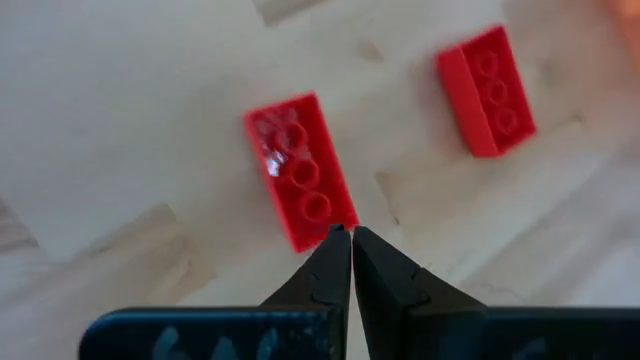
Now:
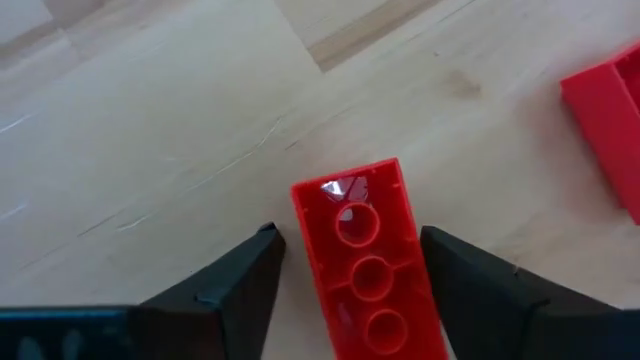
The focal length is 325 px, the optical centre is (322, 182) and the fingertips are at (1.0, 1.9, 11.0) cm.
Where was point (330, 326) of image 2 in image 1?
[279, 205]
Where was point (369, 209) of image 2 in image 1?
[299, 127]
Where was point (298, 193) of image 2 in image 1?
[250, 117]
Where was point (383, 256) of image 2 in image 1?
[312, 159]
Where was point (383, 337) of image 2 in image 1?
[315, 211]
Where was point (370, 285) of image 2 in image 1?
[304, 179]
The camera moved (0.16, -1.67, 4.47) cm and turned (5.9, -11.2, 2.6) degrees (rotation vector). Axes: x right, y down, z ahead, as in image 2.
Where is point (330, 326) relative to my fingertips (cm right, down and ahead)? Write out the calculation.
In image 1: (279, 205)
Lens distortion: small
Without the rotation = (279, 205) rotated by (-5.9, 11.2, -2.6) degrees = (345, 239)
Parallax in y = 239 − 326 = -87 px
Pixels from centre = 239 − 182 = 57 px
Depth = (focal length × move down − pixels from centre × move ahead) / parallax = (325 × (-1.67) − 57 × 4.47) / (-87) = (-542.75 − 254.79) / (-87) = -797.54 / (-87) = 9.2 cm
Right of the camera = (x − centre x) × depth / focal length = (330 − 322) × 9.2 / 325 = 0.2 cm
Down from the camera = (y − centre y) × depth / focal length = (326 − 182) × 9.2 / 325 = 4.1 cm
From the fingertips = (right, down, depth) − fingertips = (0.2, 4.1, 9.2) − (1.0, 1.9, 11.0) = (-0.8, 2.2, -1.8) cm
Between the fingers? maybe
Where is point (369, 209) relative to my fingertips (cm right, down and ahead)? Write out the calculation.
In image 1: (299, 127)
Lens distortion: small
Without the rotation = (299, 127) rotated by (-5.9, 11.2, -2.6) degrees = (361, 161)
Parallax in y = 161 − 209 = -48 px
Pixels from centre = 161 − 182 = -21 px
Depth = (focal length × move down − pixels from centre × move ahead) / parallax = (325 × (-1.67) − (-21) × 4.47) / (-48) = (-542.75 − (-93.87)) / (-48) = -448.88 / (-48) = 9.4 cm
Right of the camera = (x − centre x) × depth / focal length = (369 − 322) × 9.4 / 325 = 1.4 cm
Down from the camera = (y − centre y) × depth / focal length = (209 − 182) × 9.4 / 325 = 0.8 cm
From the fingertips = (right, down, depth) − fingertips = (1.4, 0.8, 9.4) − (1.0, 1.9, 11.0) = (0.4, -1.1, -1.6) cm
Between the fingers? maybe
